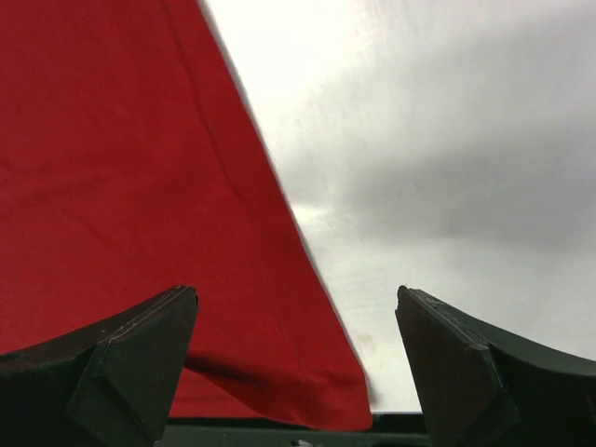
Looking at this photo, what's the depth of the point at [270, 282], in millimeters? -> 216 millimeters
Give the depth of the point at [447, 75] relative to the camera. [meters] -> 0.151 meters
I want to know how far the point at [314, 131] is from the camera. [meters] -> 0.176 meters
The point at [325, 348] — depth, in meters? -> 0.225 meters
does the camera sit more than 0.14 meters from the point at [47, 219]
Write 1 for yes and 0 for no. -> 1
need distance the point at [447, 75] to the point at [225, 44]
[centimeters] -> 10.0 centimeters
